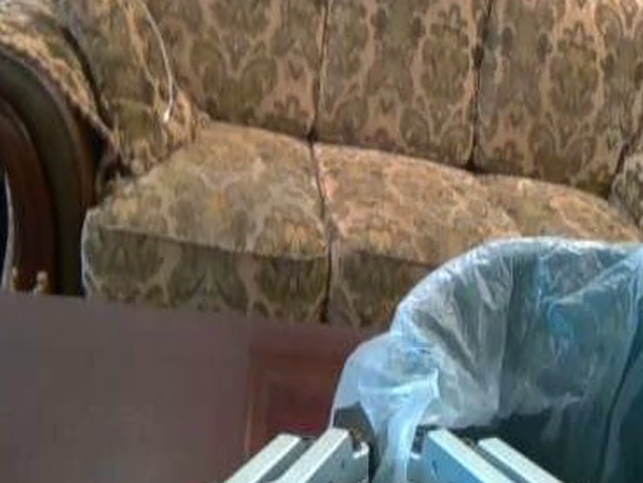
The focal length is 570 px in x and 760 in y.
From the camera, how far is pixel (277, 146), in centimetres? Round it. around 159 cm
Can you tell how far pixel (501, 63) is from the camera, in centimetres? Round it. around 178 cm
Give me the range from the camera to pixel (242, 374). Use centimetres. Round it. around 77 cm
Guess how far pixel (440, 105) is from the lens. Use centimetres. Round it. around 177 cm
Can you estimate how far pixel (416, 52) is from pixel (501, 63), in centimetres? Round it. around 29 cm
